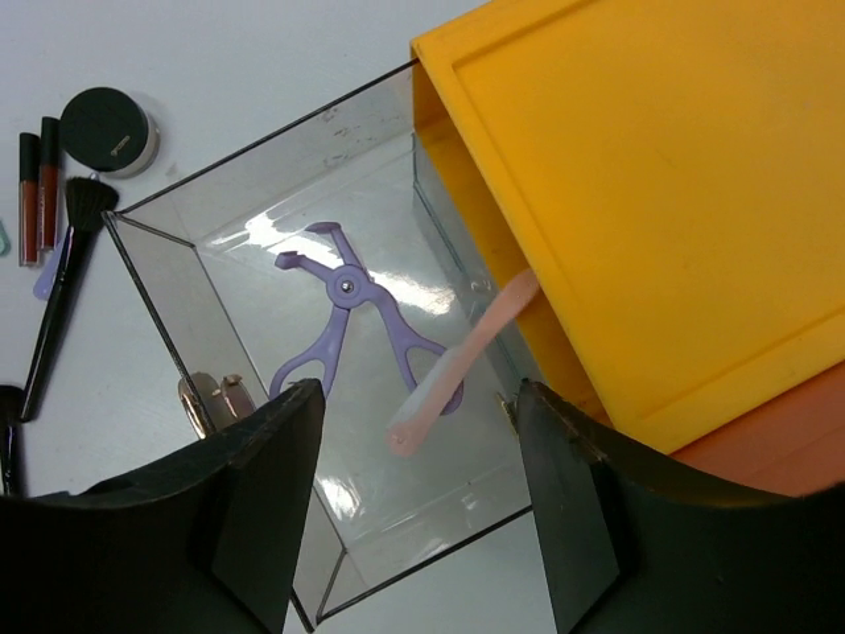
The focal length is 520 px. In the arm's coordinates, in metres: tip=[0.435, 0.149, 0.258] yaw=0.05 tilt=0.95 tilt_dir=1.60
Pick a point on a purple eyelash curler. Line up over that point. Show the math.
Purple eyelash curler: pixel (350, 287)
Going straight down, the gripper lands at: (417, 378)
Error right in the image ≈ -0.028 m
Error up in the image ≈ 0.039 m
Image right, in the arm's axes = (cos(yaw), sin(yaw)) = (cos(0.05), sin(0.05)) = (0.999, 0.050)
Image up, in the arm's axes = (-sin(yaw), cos(yaw)) = (-0.050, 0.999)
Move = error right × image right + error up × image up = -0.028 × (0.999, 0.050) + 0.039 × (-0.050, 0.999) = (-0.030, 0.038) m
New position = tip + move = (0.435, 0.149) + (-0.030, 0.038) = (0.405, 0.187) m
Distance to move = √((-0.030)² + 0.038²) = 0.048 m
Lined up before the move (within 0.02 m)? 0.048 ≥ 0.02, so no
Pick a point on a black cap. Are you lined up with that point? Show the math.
Black cap: pixel (31, 148)
Going straight down, the gripper lands at: (417, 378)
Error right in the image ≈ -0.296 m
Error up in the image ≈ 0.173 m
Image right, in the arm's axes = (cos(yaw), sin(yaw)) = (cos(0.05), sin(0.05)) = (0.999, 0.050)
Image up, in the arm's axes = (-sin(yaw), cos(yaw)) = (-0.050, 0.999)
Move = error right × image right + error up × image up = -0.296 × (0.999, 0.050) + 0.173 × (-0.050, 0.999) = (-0.304, 0.158) m
New position = tip + move = (0.435, 0.149) + (-0.304, 0.158) = (0.131, 0.307) m
Distance to move = √((-0.304)² + 0.158²) = 0.343 m
Lined up (within 0.02 m)? 0.343 ≥ 0.02, so no
